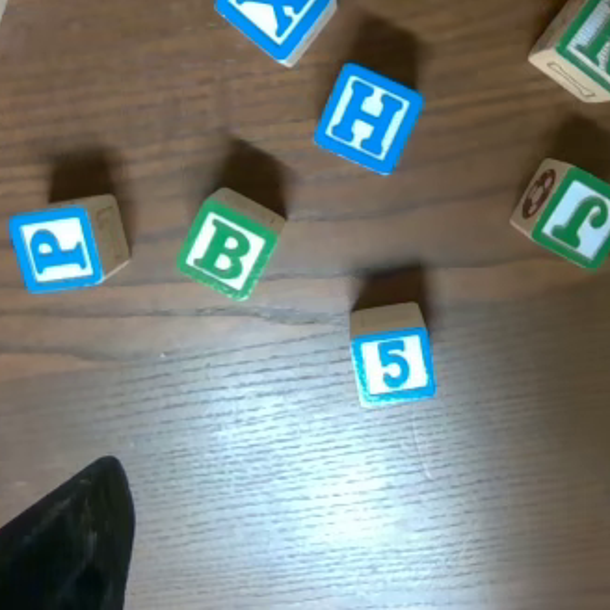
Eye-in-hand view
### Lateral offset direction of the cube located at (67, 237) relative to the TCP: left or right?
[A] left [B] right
[A] left

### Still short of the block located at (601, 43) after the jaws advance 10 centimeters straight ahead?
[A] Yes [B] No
[A] Yes

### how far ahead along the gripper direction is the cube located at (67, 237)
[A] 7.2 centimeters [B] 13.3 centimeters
[B] 13.3 centimeters

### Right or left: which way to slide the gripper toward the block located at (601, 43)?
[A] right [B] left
[A] right

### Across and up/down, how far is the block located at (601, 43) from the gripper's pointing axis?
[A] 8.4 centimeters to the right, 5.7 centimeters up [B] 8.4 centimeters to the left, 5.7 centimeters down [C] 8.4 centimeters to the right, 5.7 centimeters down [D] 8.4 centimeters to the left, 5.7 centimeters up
[A] 8.4 centimeters to the right, 5.7 centimeters up

